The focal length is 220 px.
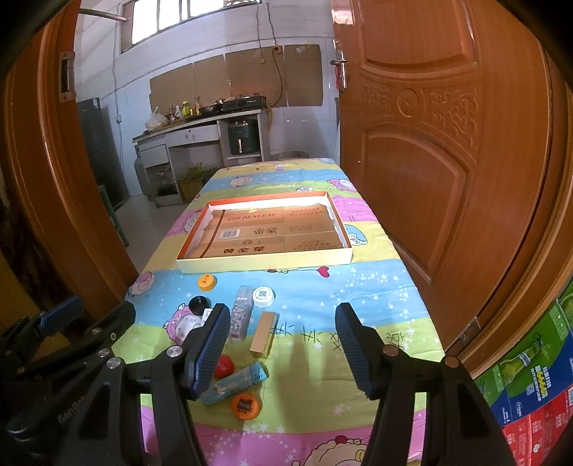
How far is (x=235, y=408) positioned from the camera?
182 millimetres

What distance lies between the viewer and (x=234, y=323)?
26.3cm

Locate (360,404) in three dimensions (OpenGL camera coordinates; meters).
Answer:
(0.082, -0.165, -0.183)

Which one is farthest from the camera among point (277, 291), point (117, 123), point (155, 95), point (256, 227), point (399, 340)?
point (117, 123)

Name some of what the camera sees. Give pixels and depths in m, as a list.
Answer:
- white round tin [263,296]: 0.303 m
- tan box [264,334]: 0.251 m
- teal box [234,383]: 0.206 m

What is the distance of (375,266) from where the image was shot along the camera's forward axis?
13.74 inches

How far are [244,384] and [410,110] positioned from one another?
729mm

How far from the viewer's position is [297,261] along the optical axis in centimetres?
35.1

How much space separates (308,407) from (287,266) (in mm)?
220

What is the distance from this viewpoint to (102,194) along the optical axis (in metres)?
1.12

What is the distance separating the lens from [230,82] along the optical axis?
5.264ft

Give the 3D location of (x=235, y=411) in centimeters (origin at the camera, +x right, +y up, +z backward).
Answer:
(-5.1, -16.8, -18.0)

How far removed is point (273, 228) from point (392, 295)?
26.5 centimetres

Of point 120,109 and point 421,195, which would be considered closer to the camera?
point 421,195

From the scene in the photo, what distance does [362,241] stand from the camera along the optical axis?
0.40 meters

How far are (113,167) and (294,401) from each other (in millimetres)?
3114

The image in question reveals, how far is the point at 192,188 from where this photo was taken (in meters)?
1.79

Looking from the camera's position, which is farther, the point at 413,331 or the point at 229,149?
the point at 229,149
